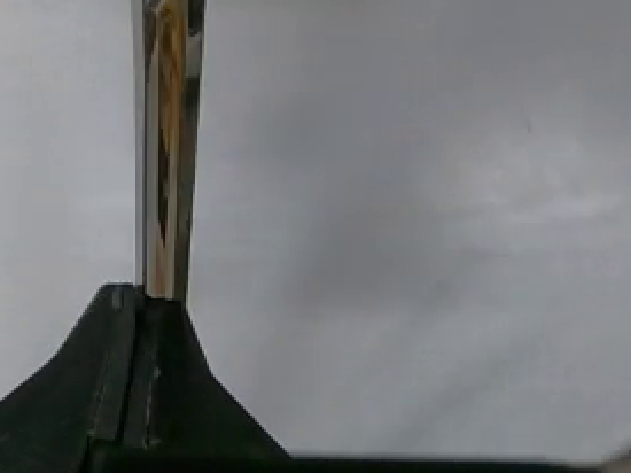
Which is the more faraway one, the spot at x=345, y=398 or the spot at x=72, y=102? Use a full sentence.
From the camera's viewpoint, the farther of the spot at x=345, y=398 and the spot at x=72, y=102 is the spot at x=345, y=398.
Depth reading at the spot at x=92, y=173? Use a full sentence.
From where the picture was taken, the spot at x=92, y=173 is about 213mm away.
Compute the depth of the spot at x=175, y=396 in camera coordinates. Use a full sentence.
The camera sees the spot at x=175, y=396 at a depth of 98mm.
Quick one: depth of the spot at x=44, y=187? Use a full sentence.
Measured from the camera, the spot at x=44, y=187 is 213mm away.
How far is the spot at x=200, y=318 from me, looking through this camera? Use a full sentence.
In this image, the depth of the spot at x=200, y=318 is roughly 235mm.
